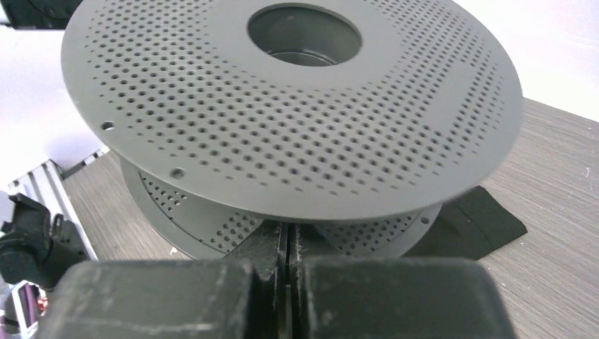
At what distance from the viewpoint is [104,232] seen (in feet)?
1.71

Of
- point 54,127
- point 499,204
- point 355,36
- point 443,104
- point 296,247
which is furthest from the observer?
point 54,127

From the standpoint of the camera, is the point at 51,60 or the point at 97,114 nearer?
the point at 97,114

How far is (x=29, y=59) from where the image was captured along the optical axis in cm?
55.6

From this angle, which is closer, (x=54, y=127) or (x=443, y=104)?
(x=443, y=104)

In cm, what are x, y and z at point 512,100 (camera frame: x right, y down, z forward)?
(9.5, -3.2, 13.3)

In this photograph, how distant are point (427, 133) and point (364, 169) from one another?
32 millimetres

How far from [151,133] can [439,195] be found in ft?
0.31

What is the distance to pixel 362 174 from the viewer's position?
0.320ft

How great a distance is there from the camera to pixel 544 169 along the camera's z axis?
0.44m

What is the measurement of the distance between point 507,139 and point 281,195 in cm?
9.3

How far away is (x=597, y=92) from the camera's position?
48.1 cm

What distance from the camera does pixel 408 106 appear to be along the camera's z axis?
0.12 meters

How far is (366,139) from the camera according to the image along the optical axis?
106mm

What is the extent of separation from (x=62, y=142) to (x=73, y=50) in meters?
0.70

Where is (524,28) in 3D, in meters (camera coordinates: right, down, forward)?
(0.378, -0.240, 0.500)

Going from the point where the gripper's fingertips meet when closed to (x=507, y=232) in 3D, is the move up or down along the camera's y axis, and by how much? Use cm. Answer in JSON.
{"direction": "down", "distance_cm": 5.6}

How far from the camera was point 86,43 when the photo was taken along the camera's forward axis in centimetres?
11.8

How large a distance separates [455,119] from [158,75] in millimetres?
114

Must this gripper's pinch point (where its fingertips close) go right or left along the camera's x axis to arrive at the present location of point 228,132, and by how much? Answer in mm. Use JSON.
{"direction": "left", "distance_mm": 19}

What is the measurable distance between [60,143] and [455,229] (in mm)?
787

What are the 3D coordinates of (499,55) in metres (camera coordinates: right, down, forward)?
(0.104, -0.060, 0.155)

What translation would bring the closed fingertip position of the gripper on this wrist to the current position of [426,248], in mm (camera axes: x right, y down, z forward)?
(173, 80, 244)

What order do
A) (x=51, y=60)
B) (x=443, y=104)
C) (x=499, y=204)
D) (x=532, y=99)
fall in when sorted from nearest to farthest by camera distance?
(x=443, y=104) → (x=499, y=204) → (x=532, y=99) → (x=51, y=60)

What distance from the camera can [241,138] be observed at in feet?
0.33

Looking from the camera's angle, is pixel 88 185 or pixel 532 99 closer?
pixel 532 99

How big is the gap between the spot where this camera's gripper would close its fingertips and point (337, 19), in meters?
0.10
